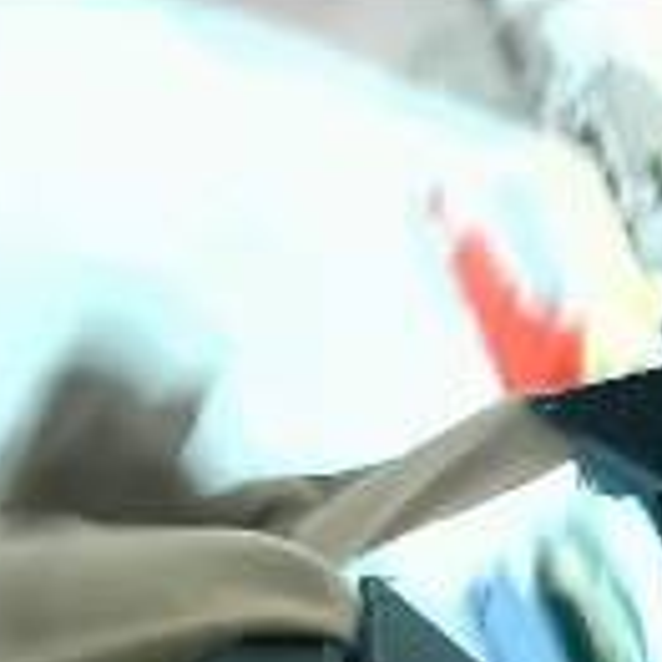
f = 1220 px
[request] From the camera, how far is pixel x=482, y=320?
a. 131 centimetres
b. 71 centimetres
[reply] a.
[request] If I'm looking through this camera, how far away is pixel x=558, y=538?
a. 26 centimetres
b. 266 centimetres
c. 56 centimetres
d. 122 centimetres
[reply] d.
[request] Which would the camera see as farther away: pixel x=17, y=240 or pixel x=219, y=133?
a. pixel x=17, y=240
b. pixel x=219, y=133
[reply] b.
[request] Figure out whether pixel x=32, y=37 or pixel x=432, y=295 is nearer the camera.
a. pixel x=432, y=295
b. pixel x=32, y=37
[reply] b.
[request] Find the distance between pixel x=245, y=63 and the camera.
a. 103 centimetres
b. 60 centimetres
[reply] a.
